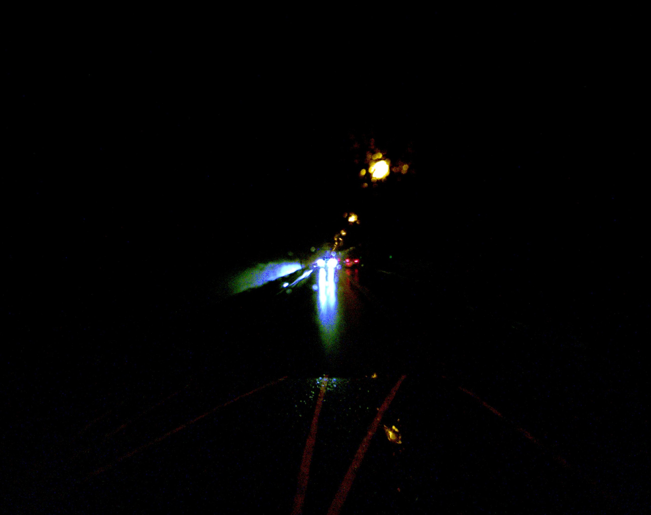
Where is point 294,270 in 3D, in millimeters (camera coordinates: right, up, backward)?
(-3159, -1030, -22114)

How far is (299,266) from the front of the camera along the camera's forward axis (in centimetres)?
2702

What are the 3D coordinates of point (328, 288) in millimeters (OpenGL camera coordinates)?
(68, -1507, -12142)

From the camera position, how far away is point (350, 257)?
3218 centimetres

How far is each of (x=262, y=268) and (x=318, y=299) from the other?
179 inches

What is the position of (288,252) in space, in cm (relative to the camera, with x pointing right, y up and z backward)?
(-340, 68, -2056)

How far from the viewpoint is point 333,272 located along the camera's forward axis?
23.7 m

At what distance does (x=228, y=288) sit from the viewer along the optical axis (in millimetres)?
8005

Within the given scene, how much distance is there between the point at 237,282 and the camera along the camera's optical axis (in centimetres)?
872

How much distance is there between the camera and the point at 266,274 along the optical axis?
42.3 ft

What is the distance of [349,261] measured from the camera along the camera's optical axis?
31997 mm

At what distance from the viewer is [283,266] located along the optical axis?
1777 centimetres

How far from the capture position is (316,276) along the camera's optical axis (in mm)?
20425

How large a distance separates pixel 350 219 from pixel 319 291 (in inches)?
399
